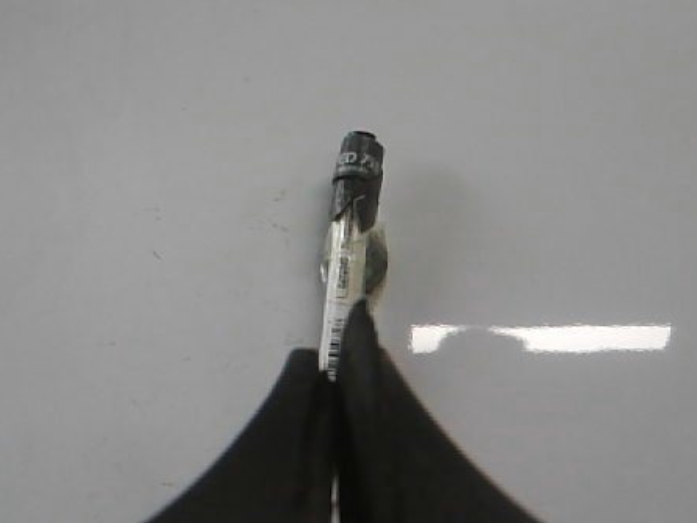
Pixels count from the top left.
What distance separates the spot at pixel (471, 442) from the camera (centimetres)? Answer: 33.5 cm
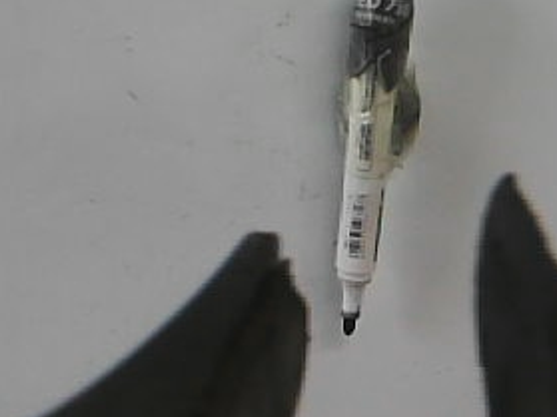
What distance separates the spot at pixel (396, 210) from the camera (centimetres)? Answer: 36.7 cm
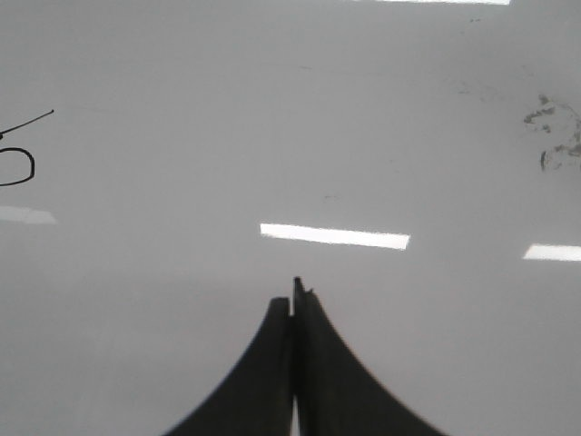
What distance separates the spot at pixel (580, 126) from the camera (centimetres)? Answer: 33.6 cm
